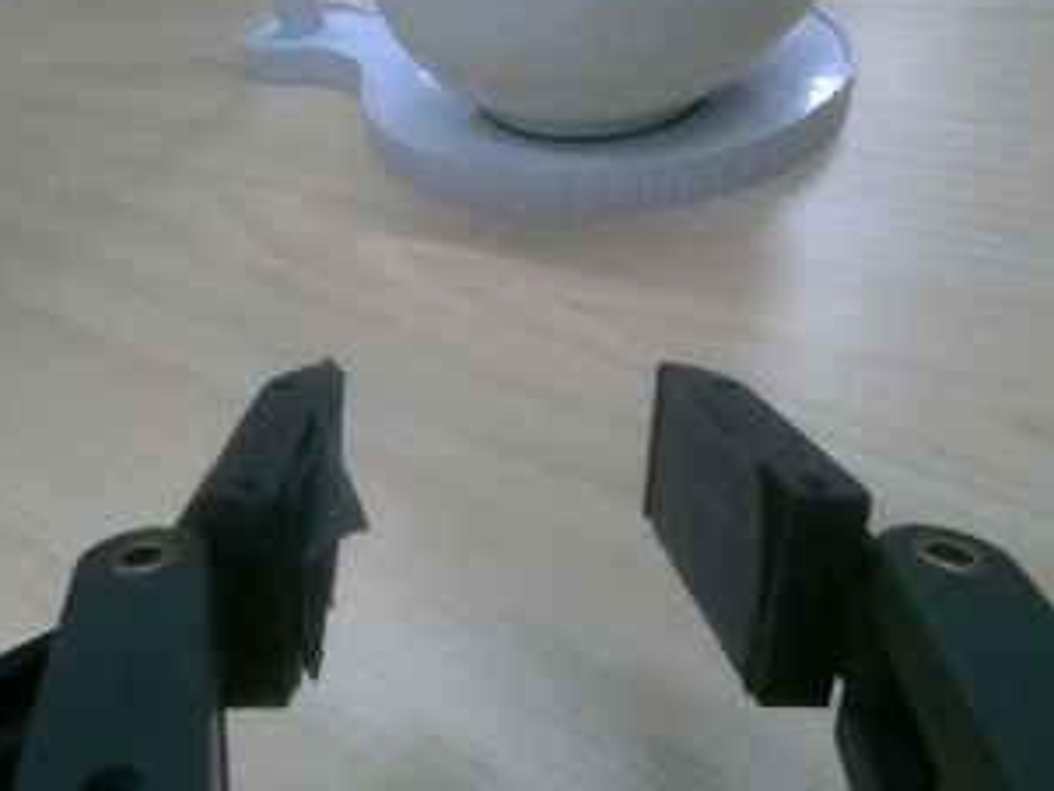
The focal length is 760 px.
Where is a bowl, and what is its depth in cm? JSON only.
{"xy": [583, 43], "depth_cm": 18.4}
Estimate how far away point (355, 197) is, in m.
0.250
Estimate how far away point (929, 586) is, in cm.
6.1
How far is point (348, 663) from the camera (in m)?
0.134
